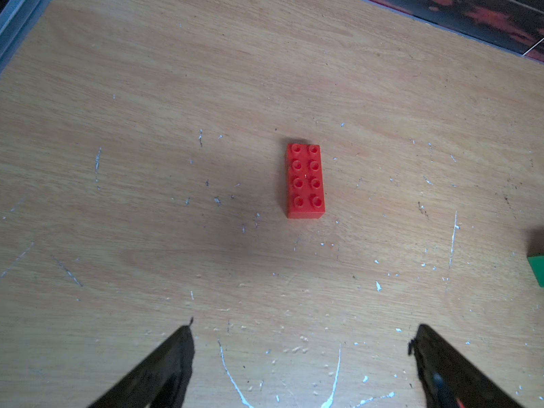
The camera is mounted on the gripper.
What's the 3D distance the long red brick at pixel (306, 180) to point (108, 250) in centimeters? -> 16.9 centimeters
Along the viewing direction, how far away is the long red brick at pixel (306, 180) in centimeters? -> 20.7 centimeters
What's the 3D distance point (225, 310) to point (431, 46) in centimeters? -> 41.2 centimeters
I'd like to know which is nearer the camera: point (288, 235) or point (431, 46). -> point (288, 235)
Estimate the distance from the camera to point (108, 250). [centimeters] -> 19.6 centimeters
How far off is point (174, 201) from whoever took this picture in centimeters? -> 21.1 centimeters
distance from camera to point (71, 384) in centimeters? -> 17.1 centimeters
